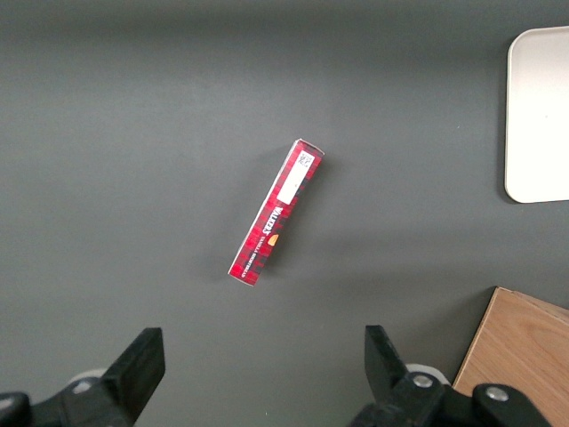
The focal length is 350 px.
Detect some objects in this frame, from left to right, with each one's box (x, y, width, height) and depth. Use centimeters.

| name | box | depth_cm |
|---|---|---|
| red plaid box | [228, 140, 96, 146] | 45.8 |
| wooden block | [453, 287, 116, 139] | 49.8 |
| white plastic tray | [505, 27, 64, 176] | 55.2 |

